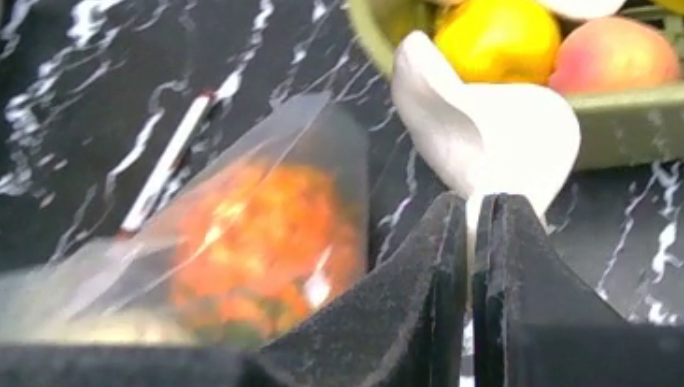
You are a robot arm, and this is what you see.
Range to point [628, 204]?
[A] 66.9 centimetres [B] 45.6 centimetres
[B]
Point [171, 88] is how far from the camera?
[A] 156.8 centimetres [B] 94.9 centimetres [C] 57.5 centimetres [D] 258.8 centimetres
[C]
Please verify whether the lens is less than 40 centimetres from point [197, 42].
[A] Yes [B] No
[B]
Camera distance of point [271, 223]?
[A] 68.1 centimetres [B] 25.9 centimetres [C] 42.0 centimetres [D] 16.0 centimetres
[C]
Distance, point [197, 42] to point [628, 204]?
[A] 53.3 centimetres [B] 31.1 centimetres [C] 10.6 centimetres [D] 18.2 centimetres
[B]
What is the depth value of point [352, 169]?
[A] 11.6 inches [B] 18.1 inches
[B]
